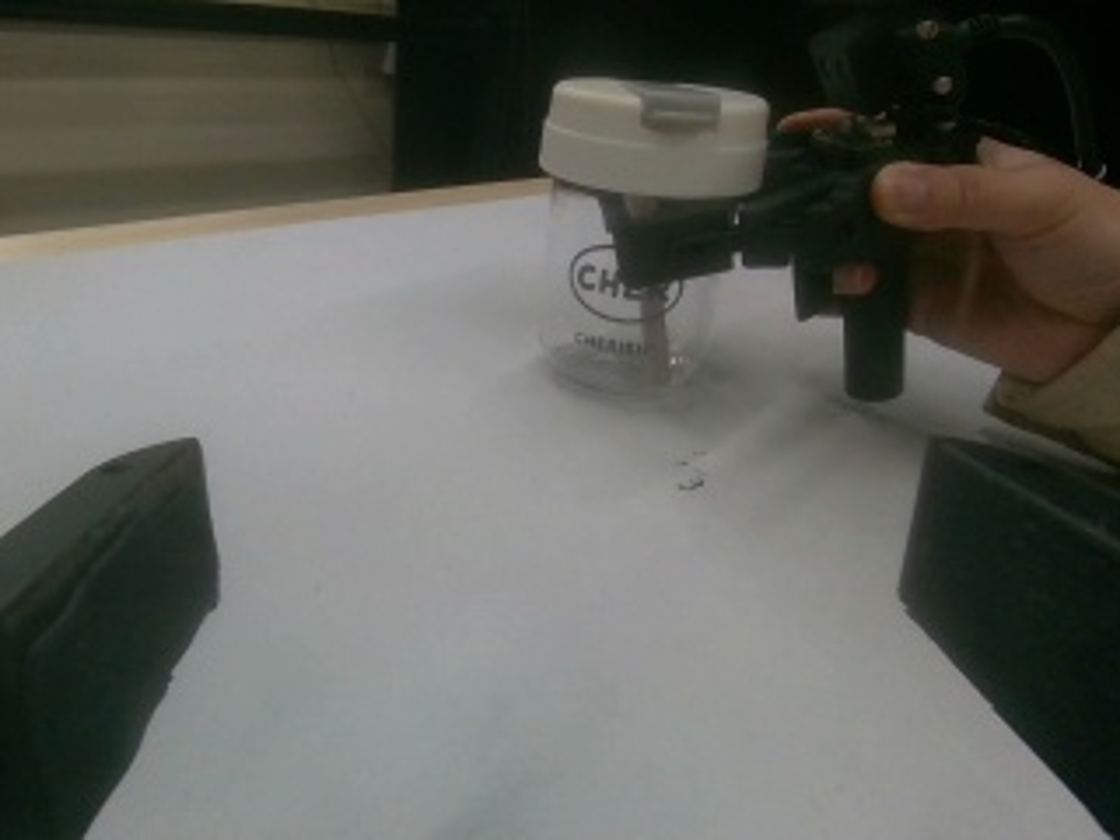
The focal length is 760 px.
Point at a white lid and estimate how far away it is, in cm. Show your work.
Position in the image: (666, 141)
Edges: (542, 130), (765, 149)
Size in the image = √((765 − 542)² + (149 − 130)²) = 224 px
Physical size ≈ 7.9 cm
Distance from the camera = focal length × physical size ÷ size in the image = 760 × 7.9 ÷ 224 = 26.8 cm
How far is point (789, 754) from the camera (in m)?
0.17
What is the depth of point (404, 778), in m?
0.16
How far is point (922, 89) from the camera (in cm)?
24.6
